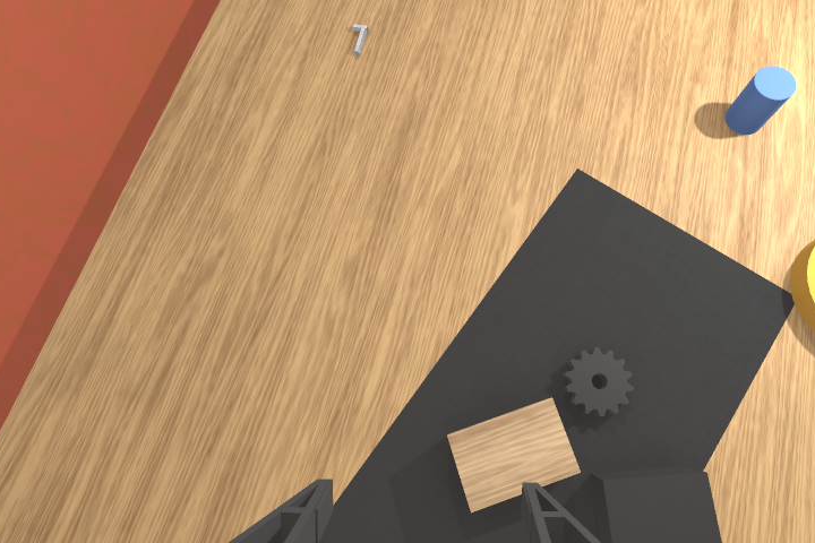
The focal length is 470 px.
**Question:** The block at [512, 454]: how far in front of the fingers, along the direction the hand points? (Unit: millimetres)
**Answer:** 185 mm.

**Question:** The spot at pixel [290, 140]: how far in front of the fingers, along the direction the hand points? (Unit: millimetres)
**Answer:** 350 mm.

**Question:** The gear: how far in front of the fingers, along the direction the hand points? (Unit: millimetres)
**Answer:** 223 mm.

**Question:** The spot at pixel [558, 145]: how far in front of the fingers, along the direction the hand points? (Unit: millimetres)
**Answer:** 331 mm.

